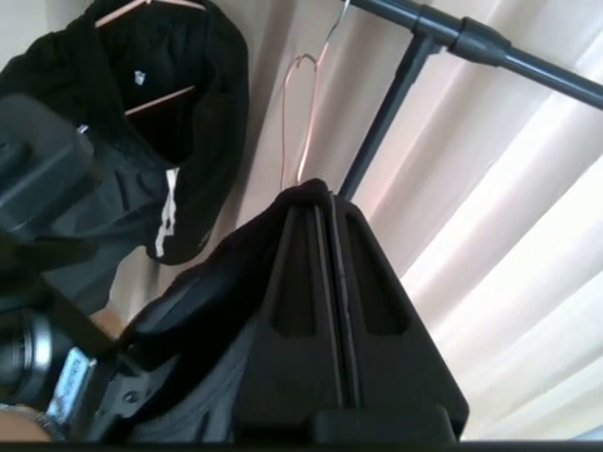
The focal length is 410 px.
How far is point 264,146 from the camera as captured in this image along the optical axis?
75.3 cm

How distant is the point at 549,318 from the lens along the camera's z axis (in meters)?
0.938

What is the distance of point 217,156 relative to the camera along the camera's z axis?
2.161 ft

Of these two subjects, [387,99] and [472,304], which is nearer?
[387,99]

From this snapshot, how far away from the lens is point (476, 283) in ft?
2.883

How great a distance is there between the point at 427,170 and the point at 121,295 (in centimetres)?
90.1

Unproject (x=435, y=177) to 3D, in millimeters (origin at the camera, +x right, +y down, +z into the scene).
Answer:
(253, -92, 782)

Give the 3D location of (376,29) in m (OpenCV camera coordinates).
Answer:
(0.114, -0.302, 0.628)

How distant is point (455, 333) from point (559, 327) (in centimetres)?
22.9

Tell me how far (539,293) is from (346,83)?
0.625m

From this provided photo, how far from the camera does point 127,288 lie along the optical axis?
112.4 centimetres

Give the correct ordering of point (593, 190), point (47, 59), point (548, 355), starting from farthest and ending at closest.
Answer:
point (548, 355) → point (593, 190) → point (47, 59)

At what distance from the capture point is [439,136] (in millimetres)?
752

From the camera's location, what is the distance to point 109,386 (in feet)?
0.661

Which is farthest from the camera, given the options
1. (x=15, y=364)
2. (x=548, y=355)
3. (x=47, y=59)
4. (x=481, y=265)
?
(x=548, y=355)

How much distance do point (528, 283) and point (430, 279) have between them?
203mm

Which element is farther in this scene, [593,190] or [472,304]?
[472,304]

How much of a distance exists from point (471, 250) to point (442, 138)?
26.4cm

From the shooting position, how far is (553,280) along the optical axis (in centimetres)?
87.2

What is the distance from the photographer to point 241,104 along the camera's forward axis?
654mm

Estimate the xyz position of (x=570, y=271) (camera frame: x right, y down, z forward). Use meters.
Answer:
(0.555, 0.094, 0.849)

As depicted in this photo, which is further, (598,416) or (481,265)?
(598,416)

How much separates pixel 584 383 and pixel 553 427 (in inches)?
9.88
